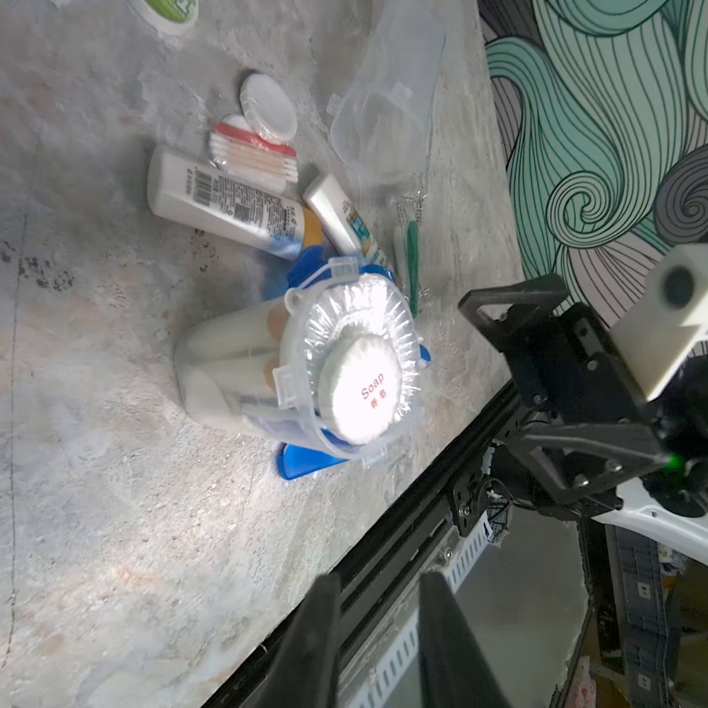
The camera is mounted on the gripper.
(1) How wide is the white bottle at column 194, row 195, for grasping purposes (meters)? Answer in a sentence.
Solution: Width-wise, the white bottle at column 194, row 195 comes in at 0.037 meters.
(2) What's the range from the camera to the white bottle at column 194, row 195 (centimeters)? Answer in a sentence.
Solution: From where the picture was taken, the white bottle at column 194, row 195 is about 23.7 centimeters away.
